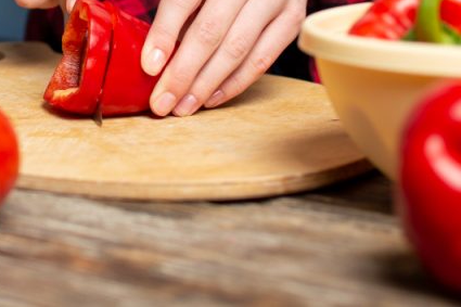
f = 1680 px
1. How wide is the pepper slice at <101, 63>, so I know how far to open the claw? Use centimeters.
6.9 cm
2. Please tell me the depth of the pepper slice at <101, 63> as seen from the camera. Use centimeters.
102.1 cm
